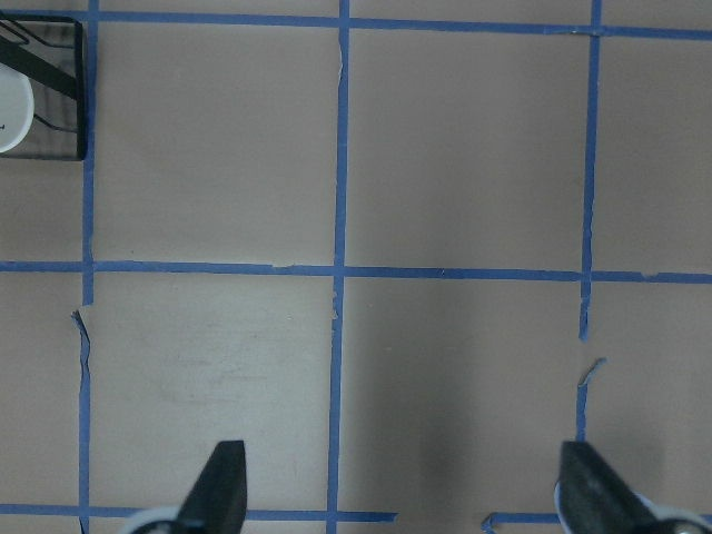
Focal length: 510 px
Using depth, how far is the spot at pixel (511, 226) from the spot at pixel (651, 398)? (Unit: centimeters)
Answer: 21.9
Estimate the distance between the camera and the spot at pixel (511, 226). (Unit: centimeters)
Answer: 49.9
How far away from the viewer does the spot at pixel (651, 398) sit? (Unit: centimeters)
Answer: 50.4
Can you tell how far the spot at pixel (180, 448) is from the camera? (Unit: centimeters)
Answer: 49.8
